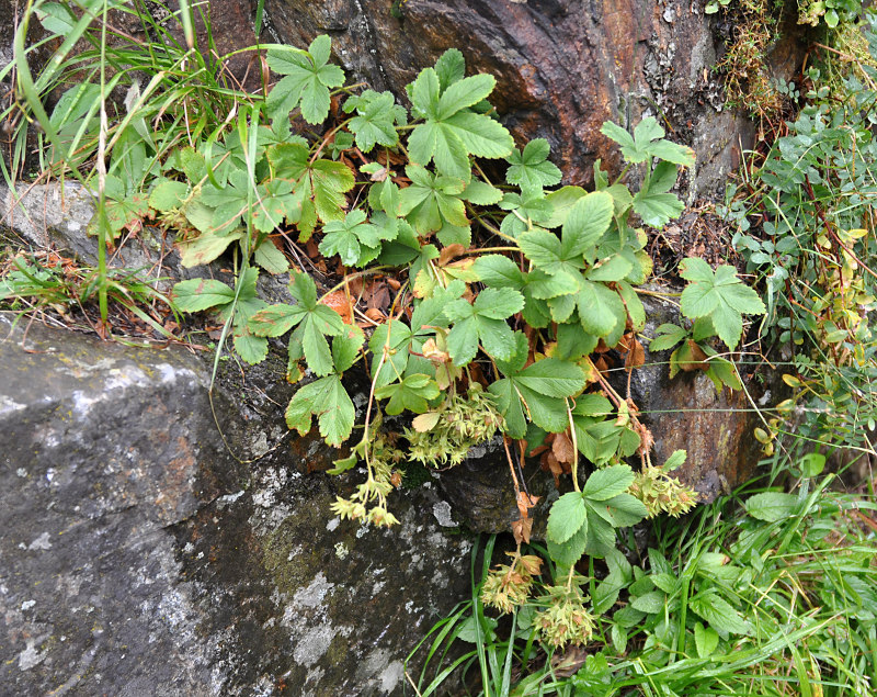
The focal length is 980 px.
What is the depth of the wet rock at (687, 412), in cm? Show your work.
Endpoints: (646, 296), (710, 501)
True size: about 13.2 cm
Size in pixels = sqrt((710 - 646)^2 + (501 - 296)^2) = 215 px
Depth = focal length * true size / size in pixels = 980 * 13.2 / 215 = 60.2 cm
